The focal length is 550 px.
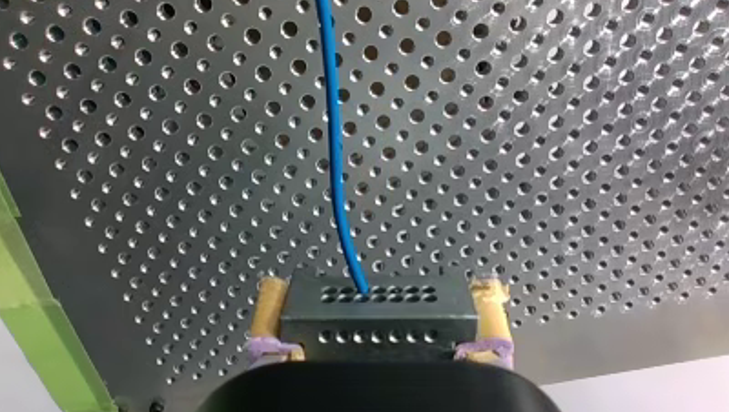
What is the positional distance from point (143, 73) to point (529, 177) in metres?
0.23

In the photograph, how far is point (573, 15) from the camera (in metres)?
0.30

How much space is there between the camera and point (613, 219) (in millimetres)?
358

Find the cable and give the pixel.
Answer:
[338,121]

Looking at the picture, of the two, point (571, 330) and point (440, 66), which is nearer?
point (440, 66)

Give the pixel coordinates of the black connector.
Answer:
(374, 319)

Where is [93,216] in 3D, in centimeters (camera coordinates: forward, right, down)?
(34.5, -16.8, 0.6)

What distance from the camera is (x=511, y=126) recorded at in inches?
12.82

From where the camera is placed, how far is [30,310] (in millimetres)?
379

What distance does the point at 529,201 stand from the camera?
0.35 meters

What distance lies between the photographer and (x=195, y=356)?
0.40 metres

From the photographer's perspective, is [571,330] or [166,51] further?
[571,330]

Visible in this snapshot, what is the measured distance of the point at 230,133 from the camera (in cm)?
32.7

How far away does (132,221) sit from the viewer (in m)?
0.35

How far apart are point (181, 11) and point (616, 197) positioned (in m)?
0.28

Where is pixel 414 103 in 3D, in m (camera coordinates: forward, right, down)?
(0.315, 0.029, -0.059)

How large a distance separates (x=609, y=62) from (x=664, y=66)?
32 mm

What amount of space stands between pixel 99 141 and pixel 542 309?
1.020 feet
